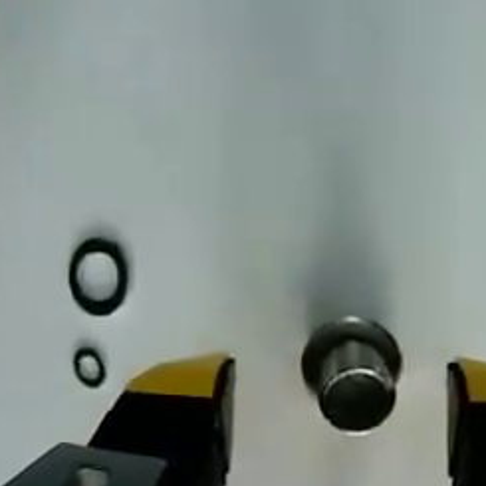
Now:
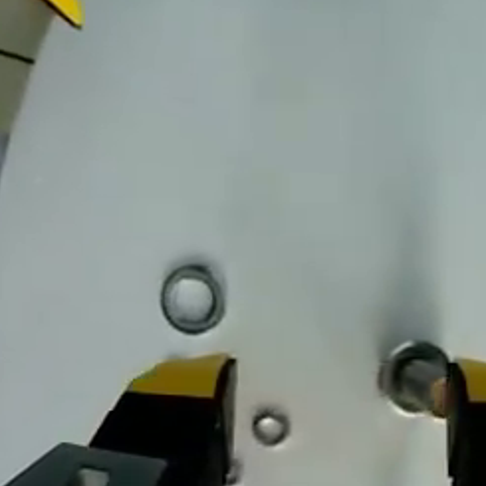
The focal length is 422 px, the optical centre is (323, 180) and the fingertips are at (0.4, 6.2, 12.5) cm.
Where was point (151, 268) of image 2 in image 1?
[63, 245]
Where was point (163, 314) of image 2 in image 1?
[72, 293]
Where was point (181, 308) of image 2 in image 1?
[88, 286]
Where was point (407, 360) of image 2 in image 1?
[339, 340]
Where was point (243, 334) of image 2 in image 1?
[152, 315]
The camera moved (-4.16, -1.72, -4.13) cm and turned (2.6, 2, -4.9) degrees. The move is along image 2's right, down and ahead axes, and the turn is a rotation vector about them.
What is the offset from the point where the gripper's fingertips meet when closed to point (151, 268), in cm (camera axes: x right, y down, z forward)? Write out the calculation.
Match in image 1: (63, 245)
Lens distortion: too large to triangulate
Depth ~ 20.6 cm
Right of the camera ~ -9.1 cm
Down from the camera ~ 4.7 cm
Offset = (right, down, depth) - fingertips = (-9.1, 4.7, 20.6) - (0.4, 6.2, 12.5) = (-9.5, -1.5, 8.1) cm
Between the fingers? no
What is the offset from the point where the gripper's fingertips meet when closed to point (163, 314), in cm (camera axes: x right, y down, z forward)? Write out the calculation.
Match in image 1: (72, 293)
Lens distortion: too large to triangulate
Depth ~ 19.8 cm
Right of the camera ~ -8.2 cm
Down from the camera ~ 6.9 cm
Offset = (right, down, depth) - fingertips = (-8.2, 6.9, 19.8) - (0.4, 6.2, 12.5) = (-8.6, 0.7, 7.3) cm
Between the fingers? no
